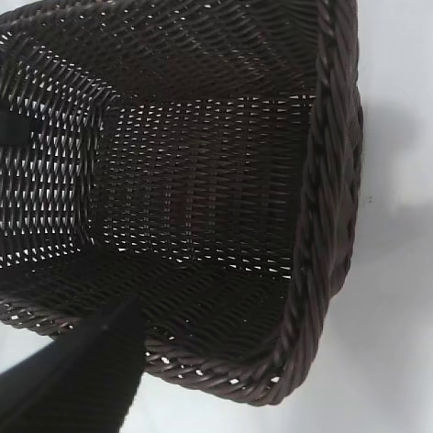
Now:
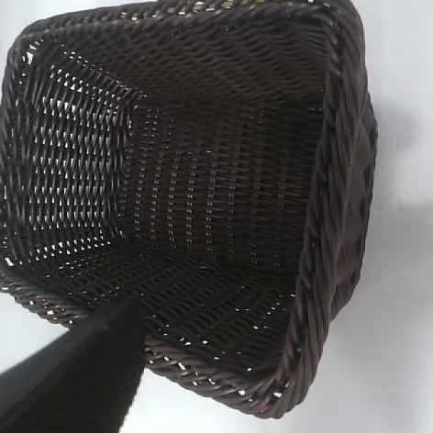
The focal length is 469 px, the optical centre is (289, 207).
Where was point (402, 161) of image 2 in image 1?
[401, 162]
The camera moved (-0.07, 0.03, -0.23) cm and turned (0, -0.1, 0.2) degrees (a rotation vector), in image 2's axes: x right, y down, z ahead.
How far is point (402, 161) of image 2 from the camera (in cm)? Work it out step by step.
Same point in image 1: (401, 162)
Lens distortion: small
Corrected for the turn = (401, 162) rotated by (0, 0.1, -0.2) degrees = (402, 162)
Parallax in y = 162 - 161 = 1 px, too small to triangulate
Depth by eye ~ 28.1 cm
